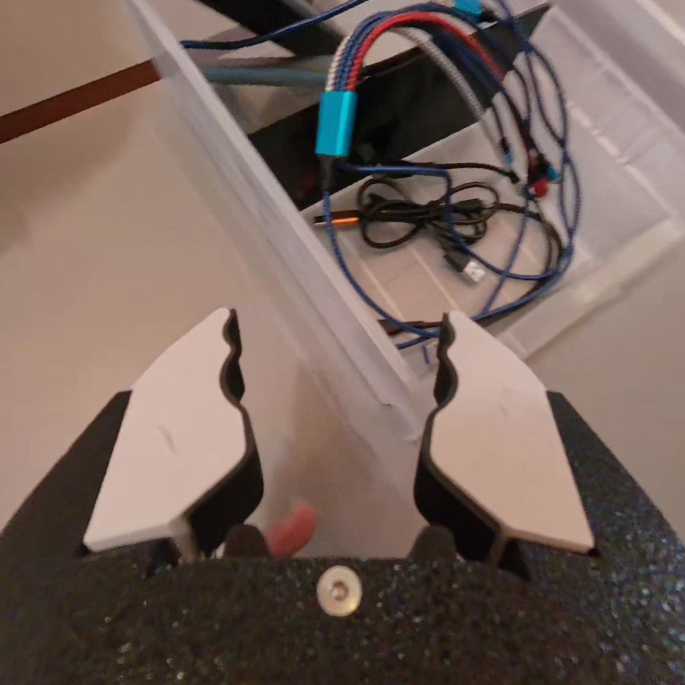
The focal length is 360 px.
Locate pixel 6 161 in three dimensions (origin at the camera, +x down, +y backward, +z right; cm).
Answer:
(-11.5, -23.1, -21.4)

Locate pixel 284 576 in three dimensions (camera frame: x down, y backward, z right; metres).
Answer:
(0.032, -0.051, -0.008)

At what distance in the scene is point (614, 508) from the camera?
6.4cm

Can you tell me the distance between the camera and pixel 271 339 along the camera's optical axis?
0.718 feet

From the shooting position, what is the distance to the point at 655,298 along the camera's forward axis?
25.2 cm

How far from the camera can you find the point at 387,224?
0.804 ft

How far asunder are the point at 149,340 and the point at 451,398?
0.610ft

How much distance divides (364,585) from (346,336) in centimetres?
13.0

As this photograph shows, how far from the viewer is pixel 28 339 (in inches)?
8.04

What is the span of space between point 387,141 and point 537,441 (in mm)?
210

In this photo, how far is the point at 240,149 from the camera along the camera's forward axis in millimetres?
135

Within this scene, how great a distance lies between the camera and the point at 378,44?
0.21 meters

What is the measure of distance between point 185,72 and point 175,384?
5.27 inches

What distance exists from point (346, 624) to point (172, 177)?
0.877 ft

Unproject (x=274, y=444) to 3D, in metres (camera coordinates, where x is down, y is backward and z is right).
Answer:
(0.057, -0.203, -0.038)

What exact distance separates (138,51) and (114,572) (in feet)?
1.13

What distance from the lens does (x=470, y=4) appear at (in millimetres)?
186

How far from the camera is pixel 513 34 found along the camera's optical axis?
20.3cm
